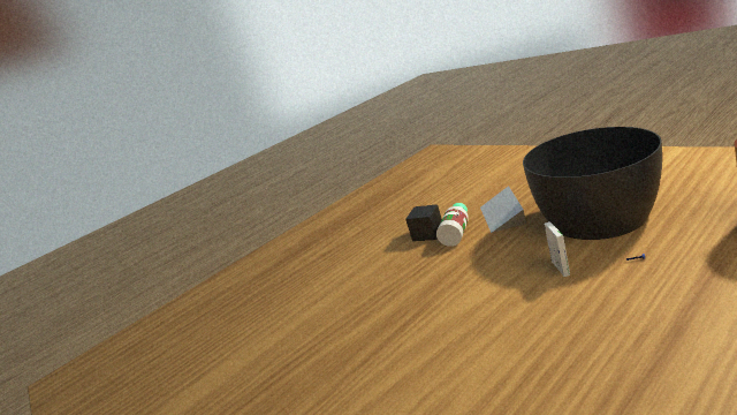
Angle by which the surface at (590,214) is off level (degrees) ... 77
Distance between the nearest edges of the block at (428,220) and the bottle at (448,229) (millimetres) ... 10
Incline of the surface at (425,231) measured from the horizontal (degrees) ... 90
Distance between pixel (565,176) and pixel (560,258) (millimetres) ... 117
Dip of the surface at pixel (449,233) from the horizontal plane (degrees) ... 90
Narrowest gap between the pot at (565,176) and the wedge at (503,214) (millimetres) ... 28
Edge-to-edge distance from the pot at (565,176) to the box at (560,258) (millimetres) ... 42
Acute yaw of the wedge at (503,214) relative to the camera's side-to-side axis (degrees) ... 87
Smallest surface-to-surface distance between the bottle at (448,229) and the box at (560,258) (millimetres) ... 164
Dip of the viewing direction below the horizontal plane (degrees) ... 21
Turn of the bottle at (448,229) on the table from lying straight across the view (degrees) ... 69
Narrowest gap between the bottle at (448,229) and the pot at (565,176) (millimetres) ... 127
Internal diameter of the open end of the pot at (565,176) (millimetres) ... 192
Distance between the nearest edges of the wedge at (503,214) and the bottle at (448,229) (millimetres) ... 32
